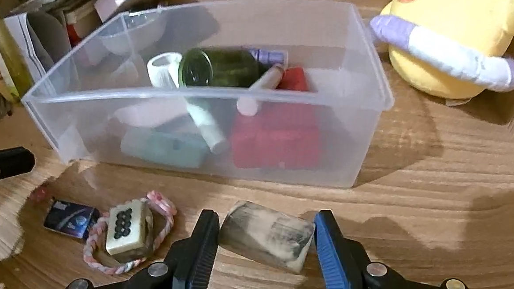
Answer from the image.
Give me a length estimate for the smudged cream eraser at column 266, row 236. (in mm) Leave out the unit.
39
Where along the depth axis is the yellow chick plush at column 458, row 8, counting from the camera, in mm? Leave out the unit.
146
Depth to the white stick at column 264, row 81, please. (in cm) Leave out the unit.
20.3
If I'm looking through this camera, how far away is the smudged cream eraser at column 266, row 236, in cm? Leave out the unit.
11.4
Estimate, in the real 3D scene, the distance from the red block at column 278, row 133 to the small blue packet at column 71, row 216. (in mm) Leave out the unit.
161
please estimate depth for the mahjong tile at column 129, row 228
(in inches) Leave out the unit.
5.5
